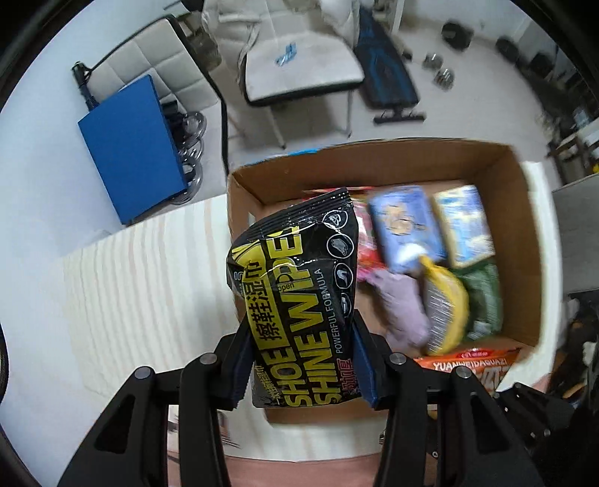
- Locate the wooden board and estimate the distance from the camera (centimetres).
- No wooden board in this image.
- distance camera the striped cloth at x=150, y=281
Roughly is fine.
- 35 cm.
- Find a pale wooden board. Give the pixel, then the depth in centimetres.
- Can't see any pale wooden board.
